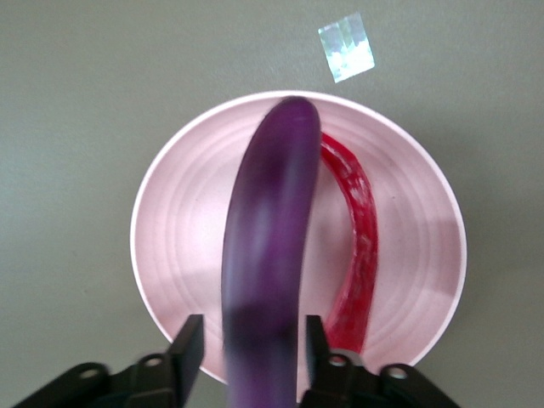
Q: Range to the long purple eggplant located at (268, 238) in cm?
A: 13.0 centimetres
Q: Let me know the depth of the surface at (137, 274). Use cm.
A: 20.4 centimetres
Q: What's the depth to the pink plate located at (178, 221) in cm?
A: 20.9 centimetres
Q: Estimate the distance from the camera to the surface at (151, 346). Use cm.
A: 25.6 centimetres
Q: How far off is the long purple eggplant located at (268, 238) from the red chili pepper located at (360, 246) in cm?
A: 9.2 centimetres
Q: What's the range from the camera to the red chili pepper located at (360, 246) in cm?
A: 20.3 centimetres
Q: How far do you reckon the pink plate located at (178, 221) is from the surface at (137, 274) in cm?
A: 4.1 centimetres
Q: How far into the scene is the surface at (501, 252), counting from the camera in cm?
A: 20.0 centimetres
